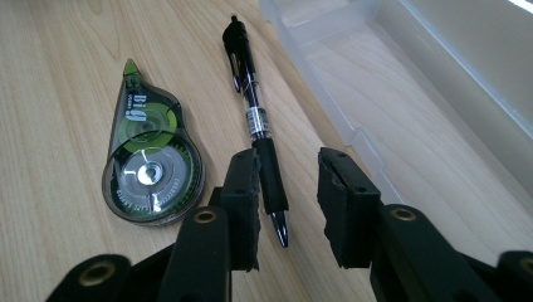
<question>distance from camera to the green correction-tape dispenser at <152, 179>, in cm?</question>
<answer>It's about 13.2 cm away.</answer>
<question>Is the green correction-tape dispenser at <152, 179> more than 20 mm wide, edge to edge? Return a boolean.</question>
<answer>true</answer>
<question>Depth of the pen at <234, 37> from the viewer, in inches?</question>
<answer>It's 6.8 in away.</answer>
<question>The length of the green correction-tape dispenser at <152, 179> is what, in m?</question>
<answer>Estimated 0.070 m.</answer>
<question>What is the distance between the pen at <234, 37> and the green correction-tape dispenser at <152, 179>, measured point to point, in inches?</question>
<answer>~3.9 in</answer>
